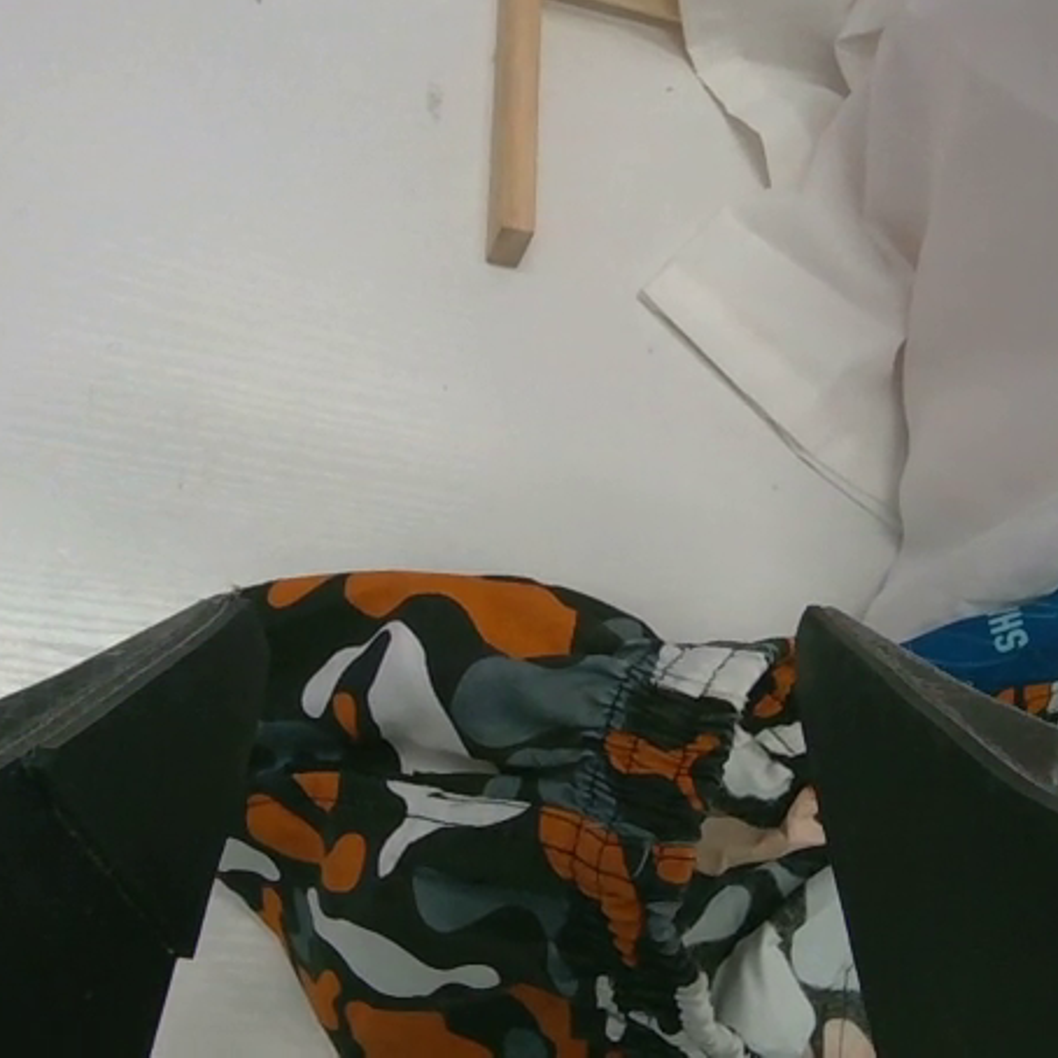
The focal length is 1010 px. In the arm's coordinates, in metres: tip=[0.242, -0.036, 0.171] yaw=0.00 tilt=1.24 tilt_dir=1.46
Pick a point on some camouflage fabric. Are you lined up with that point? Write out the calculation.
Camouflage fabric: at (511, 749)
Going straight down, the gripper lands at: (437, 690)
Error right in the picture ≈ 0.015 m
Error up in the picture ≈ -0.012 m
Picture right, in the arm's axes = (cos(yaw), sin(yaw)) = (cos(0.00), sin(0.00)) = (1.000, 0.000)
Picture up, in the arm's axes = (-sin(yaw), cos(yaw)) = (0.000, 1.000)
Move = error right × picture right + error up × picture up = 0.015 × (1.000, 0.000) + (-0.012) × (0.000, 1.000) = (0.015, -0.012) m
Goal = tip + move = (0.242, -0.036) + (0.015, -0.012) = (0.257, -0.048) m
Length of the move = √(0.015² + (-0.012)²) = 0.019 m
Lined up (within 0.02 m)? 0.019 < 0.02, so yes
